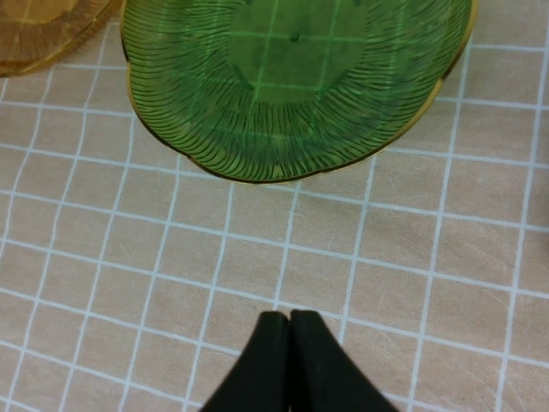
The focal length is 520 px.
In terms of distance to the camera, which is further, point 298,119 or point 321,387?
point 298,119

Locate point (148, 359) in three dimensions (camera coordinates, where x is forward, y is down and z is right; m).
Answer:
(0.366, 0.108, -0.089)

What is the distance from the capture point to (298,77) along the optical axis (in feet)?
1.254

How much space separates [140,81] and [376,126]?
0.178m

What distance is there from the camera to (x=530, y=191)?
0.321 meters

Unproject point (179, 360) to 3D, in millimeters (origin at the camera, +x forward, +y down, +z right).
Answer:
(359, 107, -66)

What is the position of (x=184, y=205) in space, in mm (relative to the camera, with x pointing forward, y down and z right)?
(385, -1, -67)

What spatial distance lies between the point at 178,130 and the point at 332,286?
16.0 cm

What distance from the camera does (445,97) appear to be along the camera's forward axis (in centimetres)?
34.9

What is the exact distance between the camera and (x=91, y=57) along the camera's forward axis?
43.8 centimetres

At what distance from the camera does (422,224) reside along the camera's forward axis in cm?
33.4

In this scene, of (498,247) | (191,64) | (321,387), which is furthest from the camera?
(191,64)

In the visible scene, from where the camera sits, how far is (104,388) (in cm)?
37.0

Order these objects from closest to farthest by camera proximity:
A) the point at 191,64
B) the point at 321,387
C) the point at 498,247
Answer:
1. the point at 321,387
2. the point at 498,247
3. the point at 191,64

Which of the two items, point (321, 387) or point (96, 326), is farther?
point (96, 326)

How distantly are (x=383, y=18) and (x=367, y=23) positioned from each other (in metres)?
0.011

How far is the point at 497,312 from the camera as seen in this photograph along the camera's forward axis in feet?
1.020

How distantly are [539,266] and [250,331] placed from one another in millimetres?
185

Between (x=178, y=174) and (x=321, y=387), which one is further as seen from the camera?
(x=178, y=174)

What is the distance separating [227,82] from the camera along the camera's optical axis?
39.7 centimetres

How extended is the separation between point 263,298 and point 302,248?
44 millimetres

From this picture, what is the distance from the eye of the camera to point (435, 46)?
0.337 m

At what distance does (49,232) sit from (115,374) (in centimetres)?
12.7
